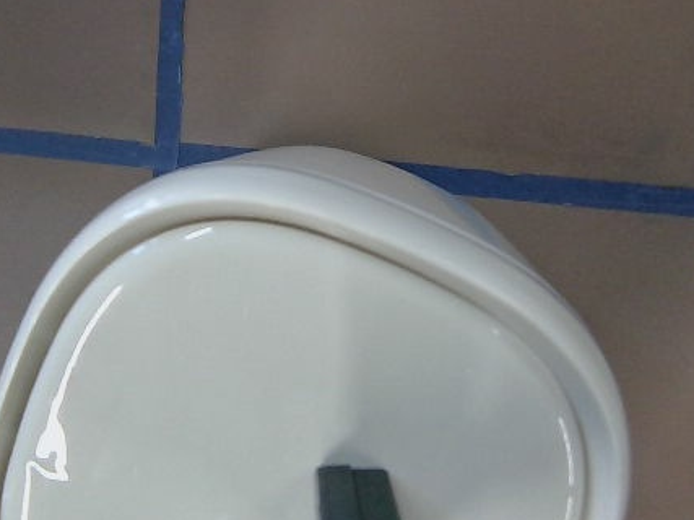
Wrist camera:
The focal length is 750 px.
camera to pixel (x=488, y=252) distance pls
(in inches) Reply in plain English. Pixel (x=488, y=252) sits about 5.7 inches away.
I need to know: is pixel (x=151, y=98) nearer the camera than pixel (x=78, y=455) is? No.
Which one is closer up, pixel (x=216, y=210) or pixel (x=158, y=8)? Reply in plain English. Pixel (x=216, y=210) is closest.
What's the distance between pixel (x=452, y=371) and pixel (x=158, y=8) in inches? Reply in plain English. approx 7.1 inches
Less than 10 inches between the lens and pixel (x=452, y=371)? Yes.
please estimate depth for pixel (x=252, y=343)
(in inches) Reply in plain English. It's about 5.9 inches away.
